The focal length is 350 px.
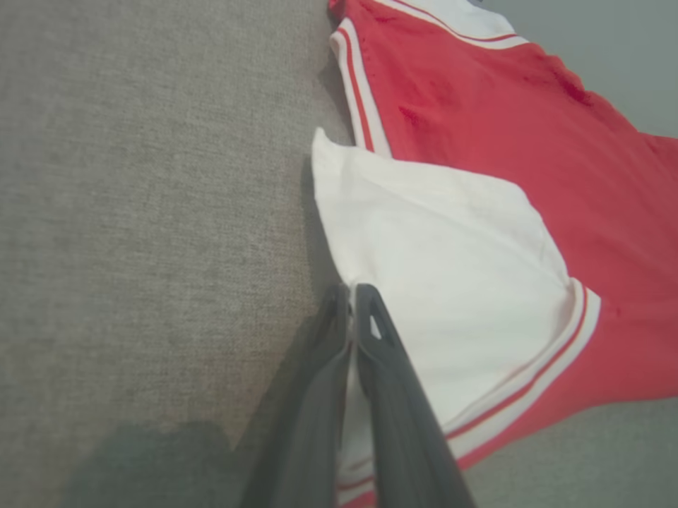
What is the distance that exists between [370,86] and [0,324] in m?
0.169

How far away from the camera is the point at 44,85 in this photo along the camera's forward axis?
120 mm

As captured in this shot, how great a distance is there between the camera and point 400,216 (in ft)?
0.450

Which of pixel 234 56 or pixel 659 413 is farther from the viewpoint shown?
pixel 659 413

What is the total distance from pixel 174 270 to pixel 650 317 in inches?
10.42

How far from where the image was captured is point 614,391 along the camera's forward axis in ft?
0.558

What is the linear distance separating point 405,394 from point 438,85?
185mm

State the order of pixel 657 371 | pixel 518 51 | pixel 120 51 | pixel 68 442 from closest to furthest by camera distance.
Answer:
pixel 68 442, pixel 120 51, pixel 657 371, pixel 518 51

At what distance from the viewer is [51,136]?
0.114 m

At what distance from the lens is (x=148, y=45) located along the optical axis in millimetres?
143

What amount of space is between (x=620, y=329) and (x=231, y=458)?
21.3 cm

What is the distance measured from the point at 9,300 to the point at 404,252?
0.399 feet

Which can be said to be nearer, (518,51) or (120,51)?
(120,51)

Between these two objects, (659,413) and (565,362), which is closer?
(565,362)

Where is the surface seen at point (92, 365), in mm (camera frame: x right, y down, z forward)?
(-68, 31, 96)

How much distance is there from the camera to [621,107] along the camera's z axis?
1.241 ft

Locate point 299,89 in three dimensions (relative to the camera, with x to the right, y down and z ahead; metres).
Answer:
(-0.018, -0.077, 0.164)

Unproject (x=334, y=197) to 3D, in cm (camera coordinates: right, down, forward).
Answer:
(-0.2, -2.2, 13.5)

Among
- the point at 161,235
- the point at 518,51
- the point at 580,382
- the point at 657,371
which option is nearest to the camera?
the point at 161,235

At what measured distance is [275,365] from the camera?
4.47 inches

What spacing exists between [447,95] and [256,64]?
0.347 feet

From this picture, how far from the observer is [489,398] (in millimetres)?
127

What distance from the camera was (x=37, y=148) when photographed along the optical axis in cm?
11.1
